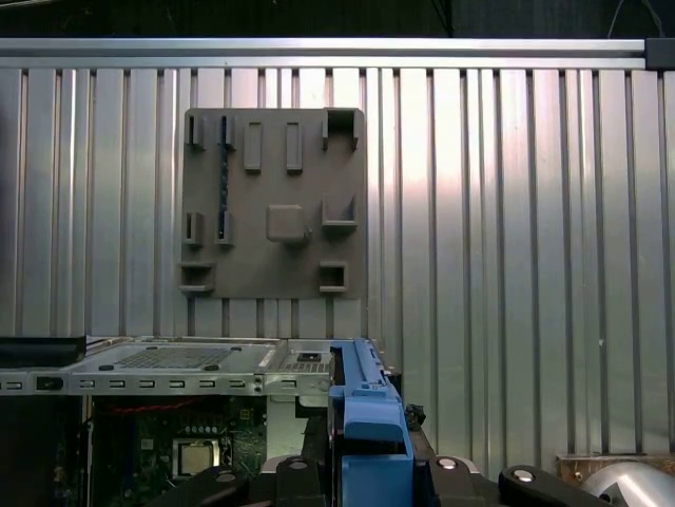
how wide the grey holder block at (287, 224) is? (in cm) A rough figure will do. Don't use digits.
=> Three centimetres.
how far is it the grey holder block at (287, 224) to the bare circuit board at (153, 443)
(in cm) A rough figure will do. Don't use digits.
=> Thirty centimetres.
ok so the bare circuit board at (153, 443) and the grey holder block at (287, 224), which one is further away from the camera in this shot
=> The bare circuit board.
